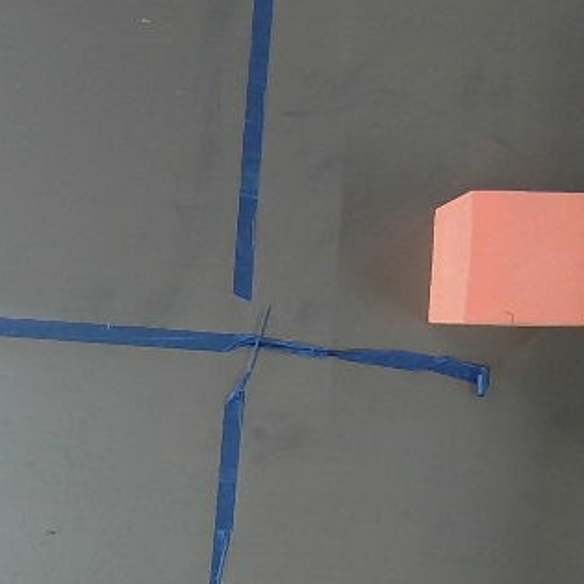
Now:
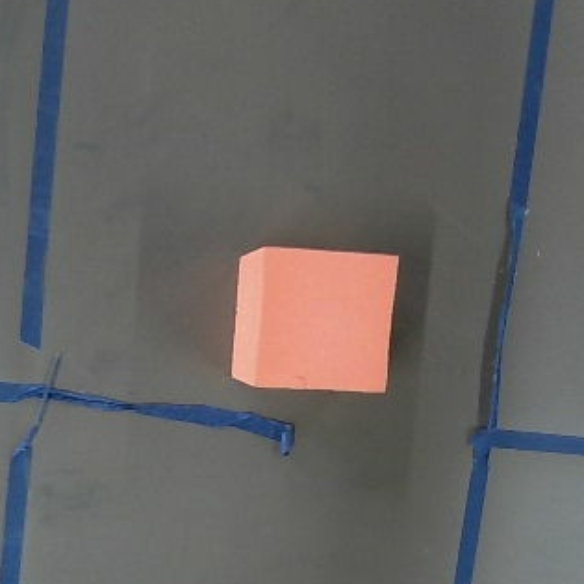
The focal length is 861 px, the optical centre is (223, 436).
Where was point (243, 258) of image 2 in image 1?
[439, 210]
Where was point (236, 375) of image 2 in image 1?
[435, 319]
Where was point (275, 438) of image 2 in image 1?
[471, 380]
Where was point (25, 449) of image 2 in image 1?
[238, 395]
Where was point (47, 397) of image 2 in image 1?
[258, 346]
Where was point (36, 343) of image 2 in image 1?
[247, 296]
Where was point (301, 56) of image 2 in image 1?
[491, 17]
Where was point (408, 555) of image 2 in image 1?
out of view
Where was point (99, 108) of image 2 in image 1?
[304, 77]
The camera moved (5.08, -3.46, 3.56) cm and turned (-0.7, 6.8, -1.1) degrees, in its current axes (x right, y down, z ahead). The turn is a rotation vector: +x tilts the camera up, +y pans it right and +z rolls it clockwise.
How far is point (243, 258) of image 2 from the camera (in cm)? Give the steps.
Match in image 1: (439, 210)
Lens distortion: small
Corrected for the turn = (439, 210) rotated by (0.7, -6.8, 1.1) degrees = (338, 207)
Shift in x = 338 - 243 = 95 px
Pixels from centre = 338 - 223 = 115 px
Depth = (focal length * move right - pixels from centre * move ahead) / shift = (861 * 5.08 - 115 * 3.56) / 95 = (4373.88 - 409.4) / 95 = 3964.48 / 95 = 41.7 cm
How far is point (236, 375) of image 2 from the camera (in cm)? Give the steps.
Match in image 1: (435, 319)
Lens distortion: small
Corrected for the turn = (435, 319) rotated by (0.7, -6.8, 1.1) degrees = (332, 314)
Shift in x = 332 - 236 = 96 px
Pixels from centre = 332 - 223 = 109 px
Depth = (focal length * move right - pixels from centre * move ahead) / shift = (861 * 5.08 - 109 * 3.56) / 96 = (4373.88 - 388.04) / 96 = 3985.84 / 96 = 41.5 cm
